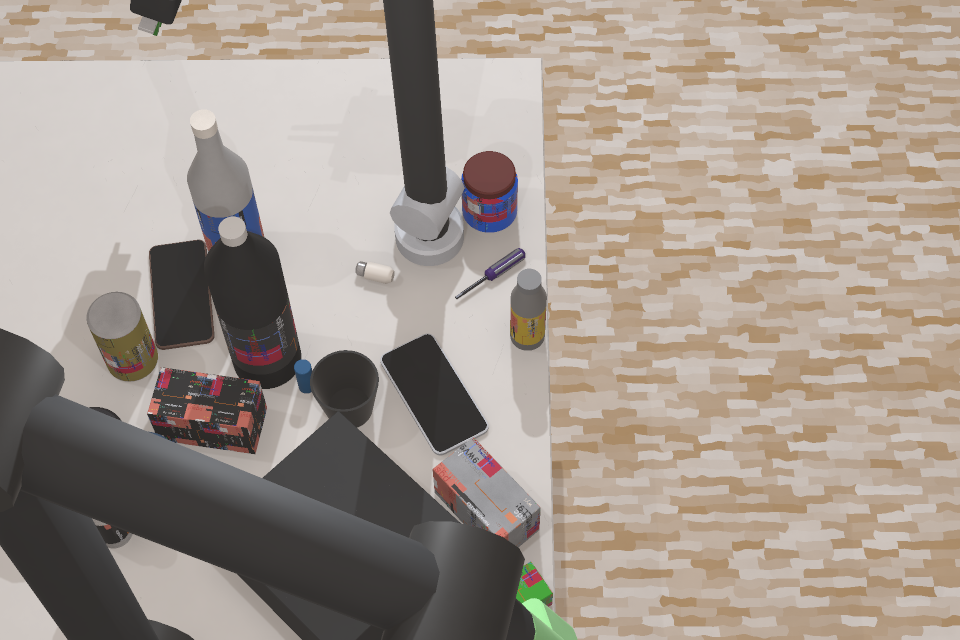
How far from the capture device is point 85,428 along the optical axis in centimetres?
115.1

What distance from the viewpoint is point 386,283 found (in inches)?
82.23

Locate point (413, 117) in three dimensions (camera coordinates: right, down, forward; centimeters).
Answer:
(-7.7, -23.6, 185.4)

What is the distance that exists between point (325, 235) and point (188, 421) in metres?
0.35

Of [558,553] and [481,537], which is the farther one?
[558,553]

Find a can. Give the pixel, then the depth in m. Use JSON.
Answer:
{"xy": [122, 336], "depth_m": 1.928}

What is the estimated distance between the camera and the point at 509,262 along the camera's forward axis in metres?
2.09

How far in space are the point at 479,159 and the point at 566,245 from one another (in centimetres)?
88.8

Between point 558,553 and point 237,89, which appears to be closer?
point 237,89

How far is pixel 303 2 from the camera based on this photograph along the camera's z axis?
3.24m

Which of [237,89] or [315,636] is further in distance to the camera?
[237,89]

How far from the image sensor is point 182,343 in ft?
6.72

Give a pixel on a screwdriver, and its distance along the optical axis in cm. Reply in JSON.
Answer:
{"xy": [498, 268], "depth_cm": 208.8}

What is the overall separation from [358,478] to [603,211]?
4.084ft

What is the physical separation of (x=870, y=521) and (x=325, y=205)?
3.682 feet

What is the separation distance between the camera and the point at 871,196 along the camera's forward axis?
2.99 metres

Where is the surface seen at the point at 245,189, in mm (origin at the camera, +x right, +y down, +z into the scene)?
(-288, -160, 1956)

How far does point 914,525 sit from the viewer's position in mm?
2671

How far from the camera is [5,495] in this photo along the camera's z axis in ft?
3.68
